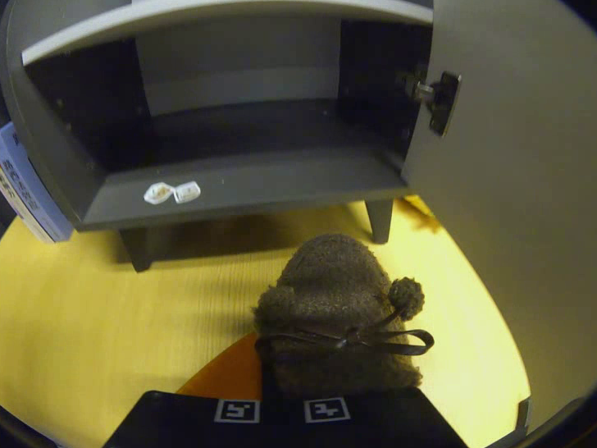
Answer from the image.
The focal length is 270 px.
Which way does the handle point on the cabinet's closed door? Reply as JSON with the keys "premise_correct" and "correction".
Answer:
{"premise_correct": false, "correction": "The cabinet's door is open, not closed."}
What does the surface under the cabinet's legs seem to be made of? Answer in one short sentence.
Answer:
It seems to be made of wood or a wood-look material.
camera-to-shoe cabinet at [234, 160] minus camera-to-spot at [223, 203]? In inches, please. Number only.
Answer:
2.1
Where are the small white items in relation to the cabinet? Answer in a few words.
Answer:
inside, near the front edge
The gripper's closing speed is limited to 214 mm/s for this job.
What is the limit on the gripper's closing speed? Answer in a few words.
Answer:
214 mm/s
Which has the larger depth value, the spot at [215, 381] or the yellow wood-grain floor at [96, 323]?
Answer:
yellow wood-grain floor at [96, 323]
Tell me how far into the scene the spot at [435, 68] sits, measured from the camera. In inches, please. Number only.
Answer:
6.3
